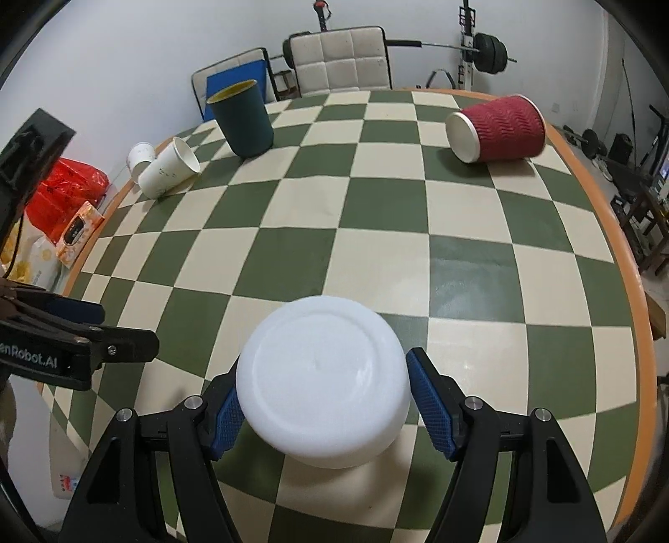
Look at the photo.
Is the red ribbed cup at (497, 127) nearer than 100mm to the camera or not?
No
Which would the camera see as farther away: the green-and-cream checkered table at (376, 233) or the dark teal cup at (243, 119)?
dark teal cup
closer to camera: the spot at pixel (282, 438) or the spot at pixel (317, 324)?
spot at pixel (282, 438)
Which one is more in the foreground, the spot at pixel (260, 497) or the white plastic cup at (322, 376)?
white plastic cup at (322, 376)
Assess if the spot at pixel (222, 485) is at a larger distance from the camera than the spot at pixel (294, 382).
Yes
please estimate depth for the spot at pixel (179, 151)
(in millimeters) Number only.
359
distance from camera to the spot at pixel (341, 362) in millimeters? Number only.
95
